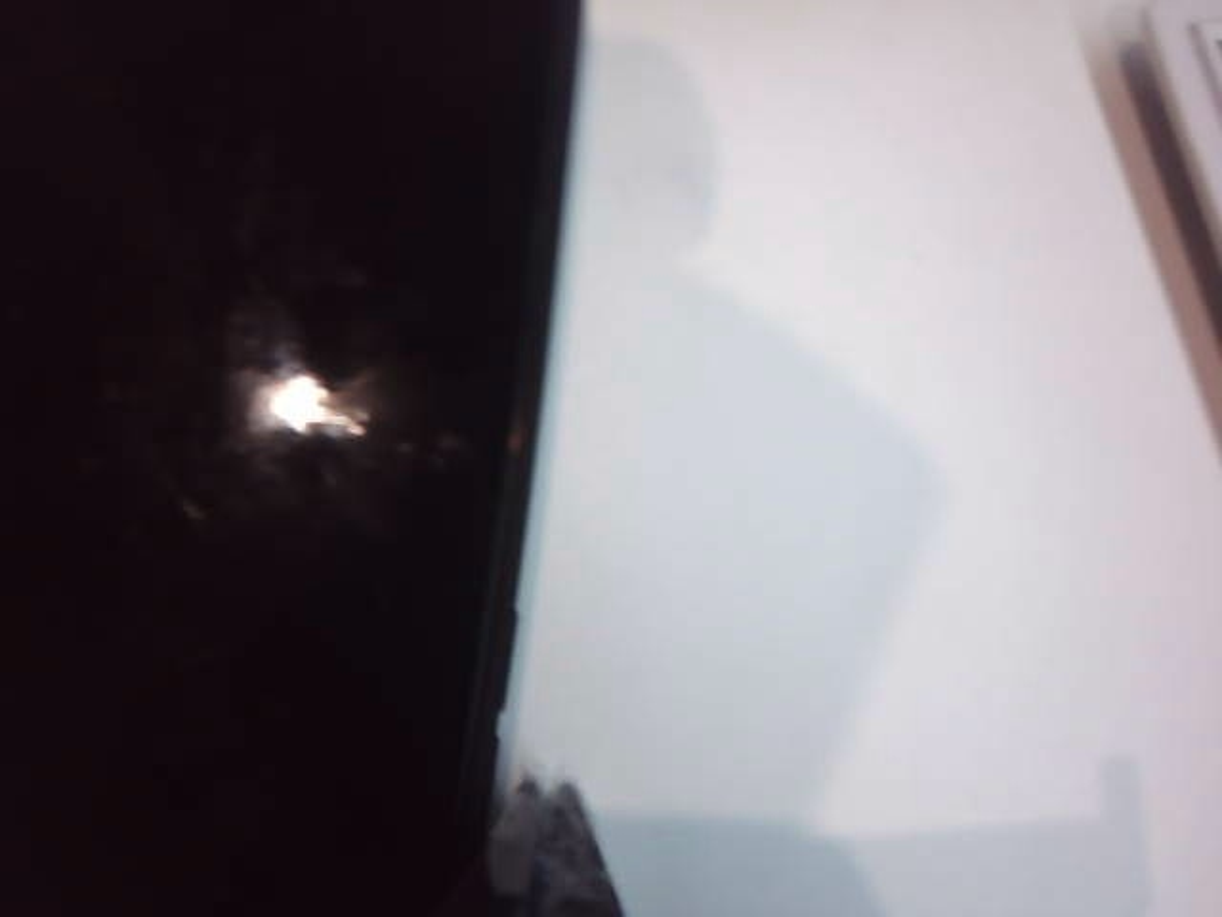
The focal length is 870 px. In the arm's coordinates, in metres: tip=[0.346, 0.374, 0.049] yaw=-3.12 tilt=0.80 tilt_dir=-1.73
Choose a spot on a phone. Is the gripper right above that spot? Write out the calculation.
Phone: at (251, 480)
Where the gripper would land: (534, 781)
Gap right in the picture ≈ -0.035 m
Gap up in the picture ≈ 0.035 m
Picture right, in the arm's axes = (cos(yaw), sin(yaw)) = (cos(-3.12), sin(-3.12)) = (-1.000, -0.022)
Picture up, in the arm's axes = (-sin(yaw), cos(yaw)) = (0.022, -1.000)
Move = gap right * picture right + gap up * picture up = -0.035 * (-1.000, -0.022) + 0.035 * (0.022, -1.000) = (0.036, -0.034) m
New position = tip + move = (0.346, 0.374) + (0.036, -0.034) = (0.382, 0.340) m
Distance to move = sqrt(0.036^2 + (-0.034)^2) = 0.050 m
Lined up (within 0.02 m)? 0.050 >= 0.02, so no
